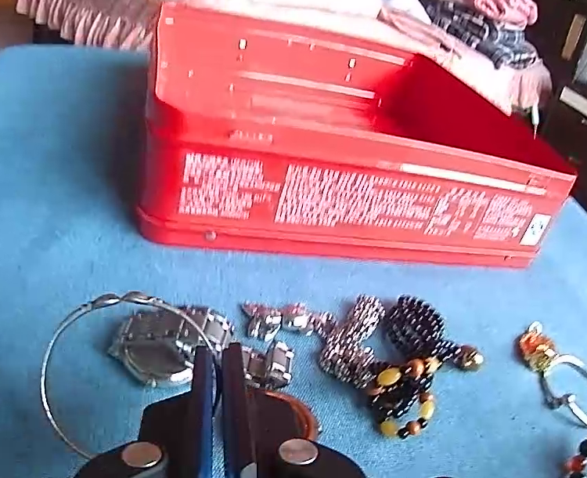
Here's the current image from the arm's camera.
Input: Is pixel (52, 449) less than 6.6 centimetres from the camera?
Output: no
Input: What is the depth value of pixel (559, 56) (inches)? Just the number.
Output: 82.9
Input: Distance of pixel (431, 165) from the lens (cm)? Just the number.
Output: 22.0
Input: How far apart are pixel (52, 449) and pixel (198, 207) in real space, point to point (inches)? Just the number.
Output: 4.7
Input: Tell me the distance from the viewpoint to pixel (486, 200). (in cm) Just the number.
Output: 24.3
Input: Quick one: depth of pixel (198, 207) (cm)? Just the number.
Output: 20.6
